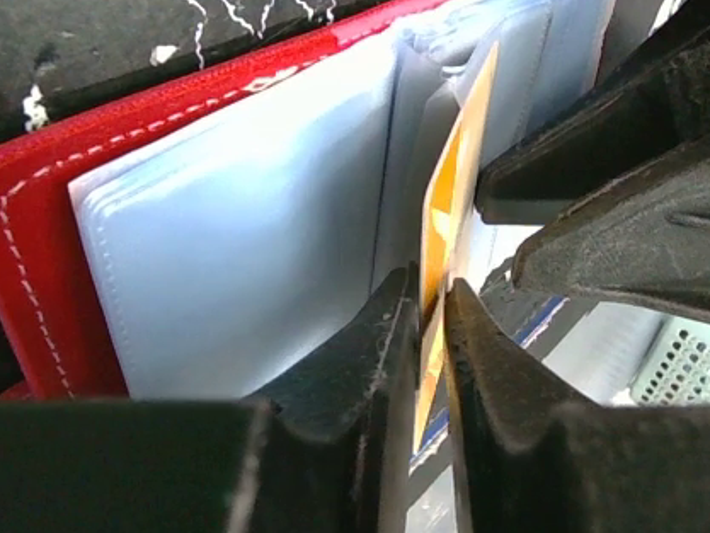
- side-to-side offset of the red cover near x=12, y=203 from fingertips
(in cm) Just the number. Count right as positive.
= -4.7
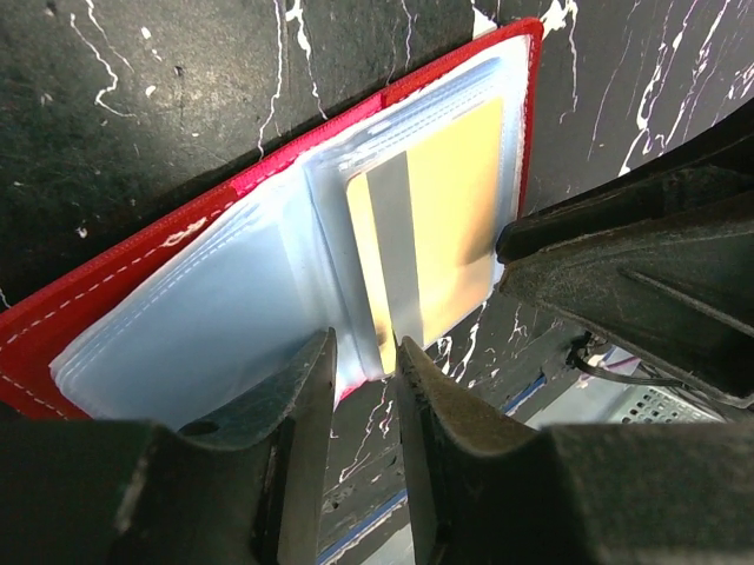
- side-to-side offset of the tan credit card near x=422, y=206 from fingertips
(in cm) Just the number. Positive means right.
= +1.7
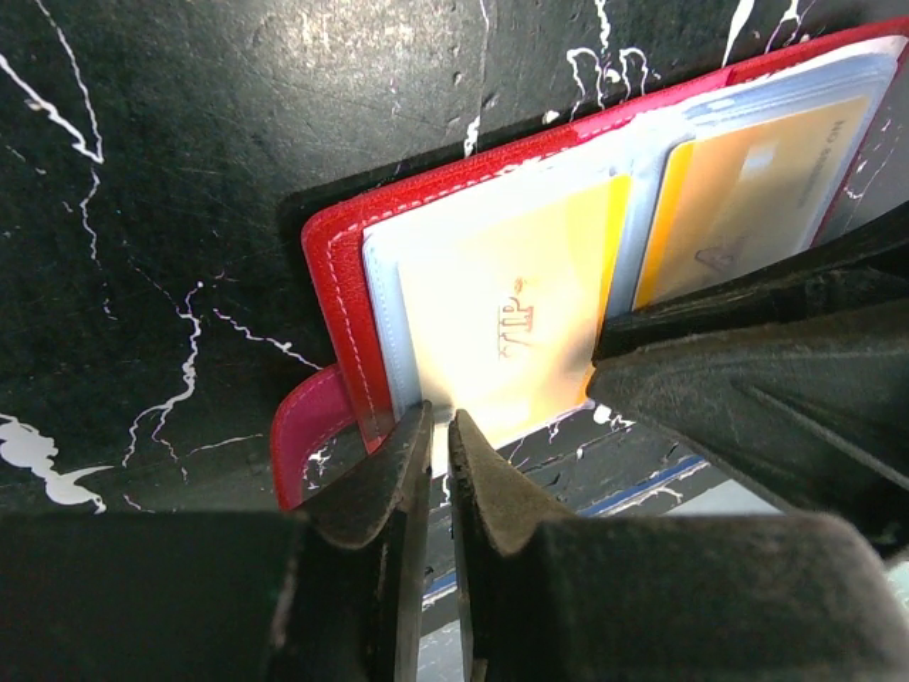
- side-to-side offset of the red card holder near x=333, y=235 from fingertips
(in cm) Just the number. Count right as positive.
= -1.8
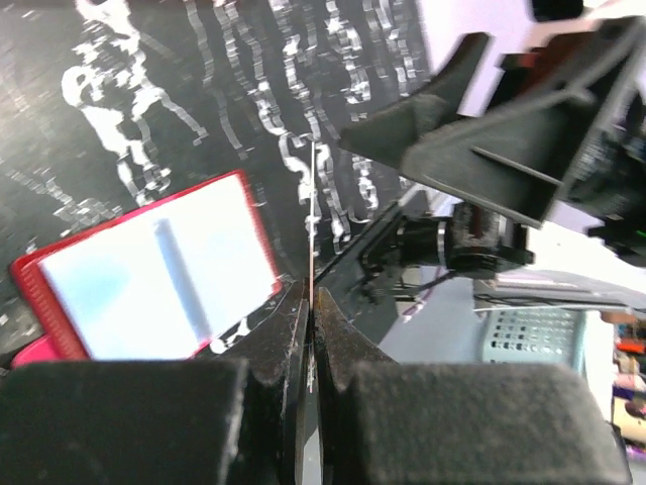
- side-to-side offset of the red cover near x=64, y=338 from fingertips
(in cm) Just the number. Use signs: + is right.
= -12.9
